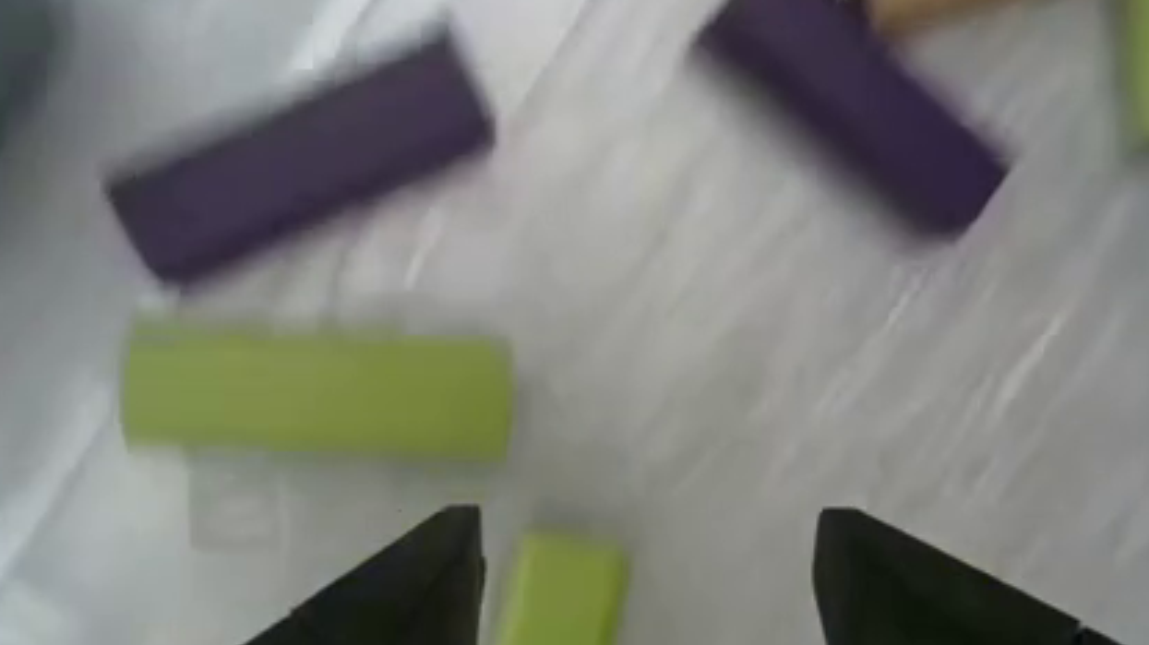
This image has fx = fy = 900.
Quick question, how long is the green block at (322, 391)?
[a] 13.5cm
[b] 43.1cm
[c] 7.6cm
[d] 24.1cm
c
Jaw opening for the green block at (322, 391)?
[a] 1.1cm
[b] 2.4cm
b
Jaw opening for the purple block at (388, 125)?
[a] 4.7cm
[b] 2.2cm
b
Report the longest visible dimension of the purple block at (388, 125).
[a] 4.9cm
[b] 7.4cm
b
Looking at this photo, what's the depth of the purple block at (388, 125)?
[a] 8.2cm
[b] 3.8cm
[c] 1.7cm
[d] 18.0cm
d
